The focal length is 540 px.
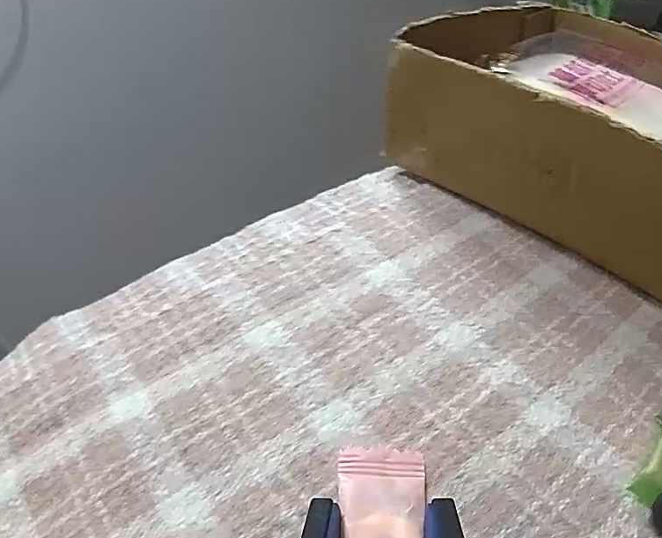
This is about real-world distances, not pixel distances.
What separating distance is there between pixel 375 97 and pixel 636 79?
497 millimetres

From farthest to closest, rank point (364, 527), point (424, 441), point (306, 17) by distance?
point (306, 17) → point (424, 441) → point (364, 527)

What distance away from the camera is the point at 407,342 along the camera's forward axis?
16.3cm

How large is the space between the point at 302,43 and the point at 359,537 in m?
0.598

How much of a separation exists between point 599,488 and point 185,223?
1.908 ft

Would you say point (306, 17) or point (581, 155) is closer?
point (581, 155)

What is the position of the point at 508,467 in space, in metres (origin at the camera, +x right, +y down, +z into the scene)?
(0.046, 0.050, 0.128)

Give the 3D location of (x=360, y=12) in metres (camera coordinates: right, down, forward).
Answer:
(0.029, -0.323, 0.625)

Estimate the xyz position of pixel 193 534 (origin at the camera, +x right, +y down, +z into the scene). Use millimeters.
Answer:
(-35, 63, 117)

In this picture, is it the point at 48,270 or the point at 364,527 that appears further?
the point at 48,270

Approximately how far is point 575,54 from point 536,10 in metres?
0.046

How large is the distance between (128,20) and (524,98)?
1.480 feet

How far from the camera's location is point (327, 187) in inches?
29.32

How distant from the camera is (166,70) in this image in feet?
1.732

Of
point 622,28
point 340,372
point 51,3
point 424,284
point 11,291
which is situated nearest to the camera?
point 340,372

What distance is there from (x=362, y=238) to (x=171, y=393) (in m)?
0.092

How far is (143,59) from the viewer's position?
0.507 m

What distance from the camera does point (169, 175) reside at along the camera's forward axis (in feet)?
1.944

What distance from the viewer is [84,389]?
0.502 ft

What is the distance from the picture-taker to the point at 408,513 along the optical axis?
10.9cm

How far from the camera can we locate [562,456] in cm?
12.9

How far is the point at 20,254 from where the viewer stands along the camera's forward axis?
521mm
